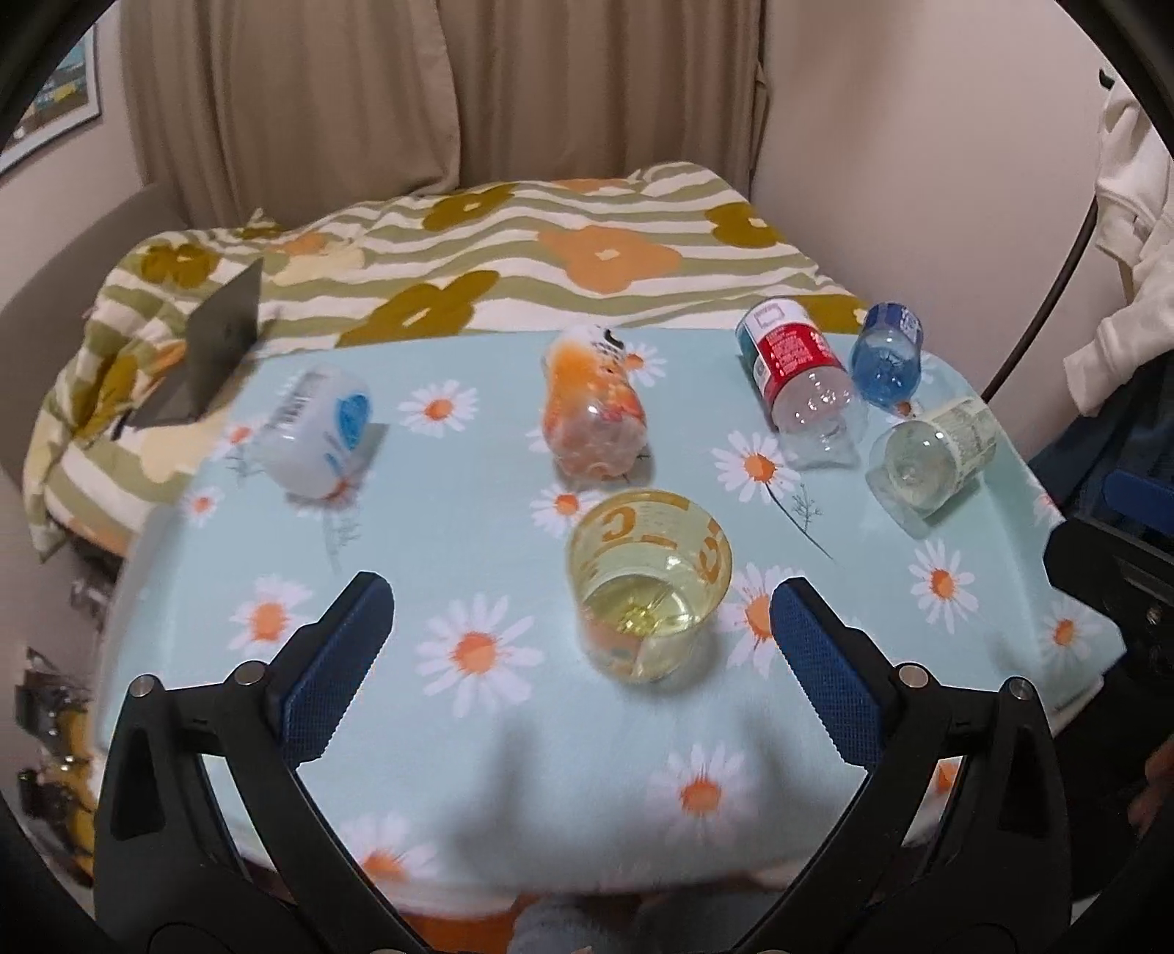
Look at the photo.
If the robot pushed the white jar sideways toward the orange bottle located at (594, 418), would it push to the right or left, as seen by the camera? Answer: right
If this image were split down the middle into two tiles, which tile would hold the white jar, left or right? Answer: left
